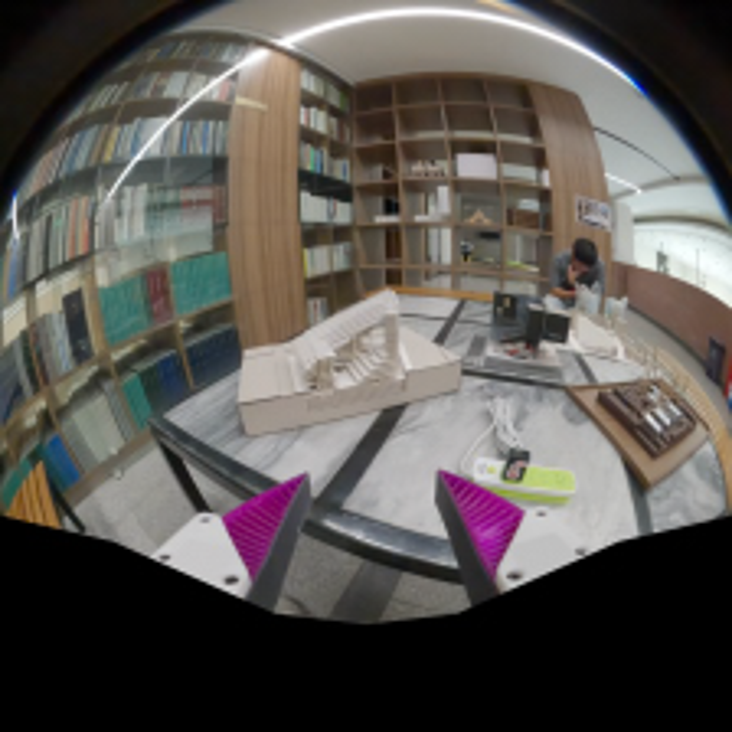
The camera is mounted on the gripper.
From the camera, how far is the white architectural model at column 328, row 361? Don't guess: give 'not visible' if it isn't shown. 0.59 m
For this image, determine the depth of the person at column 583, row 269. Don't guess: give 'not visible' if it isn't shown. 1.49 m
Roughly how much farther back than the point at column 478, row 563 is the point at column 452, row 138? 2.21 m
